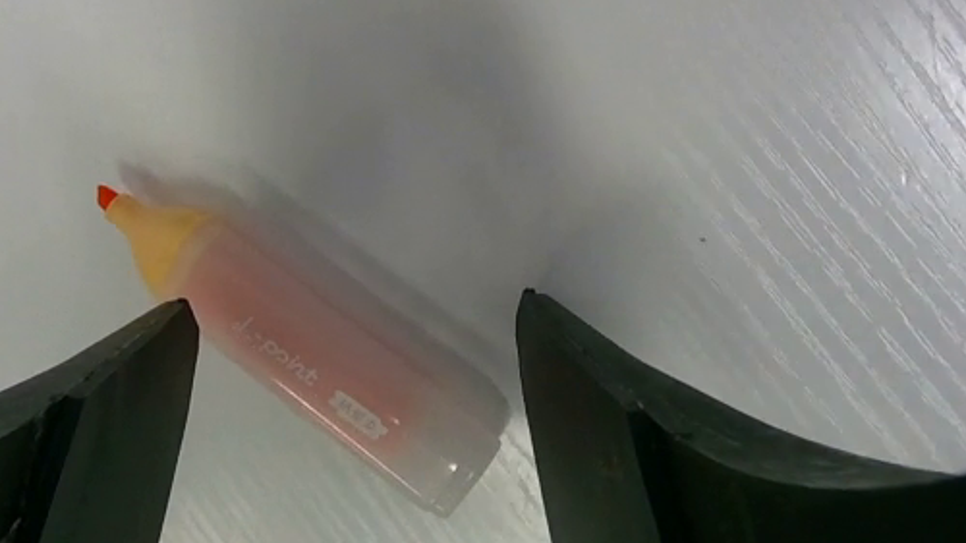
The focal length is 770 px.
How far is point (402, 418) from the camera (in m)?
0.156
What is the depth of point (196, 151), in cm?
16.9
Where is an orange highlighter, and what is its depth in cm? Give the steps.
Position in the image: (424, 426)
Endpoints: (104, 212), (485, 466)
Span in the image = sqrt((485 - 104)^2 + (466 - 212)^2) = 458 px
True span: about 10.0 cm
Distance = focal length * true span / span in the image = 770 * 10.0 / 458 = 16.8 cm
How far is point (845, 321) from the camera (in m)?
0.130
